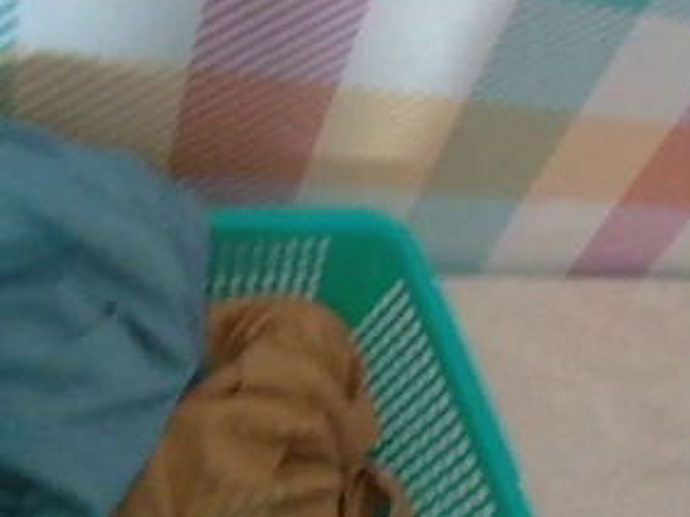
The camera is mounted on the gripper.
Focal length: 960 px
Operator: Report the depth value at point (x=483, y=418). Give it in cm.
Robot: 55.4 cm
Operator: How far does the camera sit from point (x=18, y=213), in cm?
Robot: 49.5 cm
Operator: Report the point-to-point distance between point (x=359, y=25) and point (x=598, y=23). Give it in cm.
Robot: 15.2 cm
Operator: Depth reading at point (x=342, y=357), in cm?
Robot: 61.1 cm
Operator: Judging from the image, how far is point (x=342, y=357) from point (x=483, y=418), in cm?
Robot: 10.4 cm
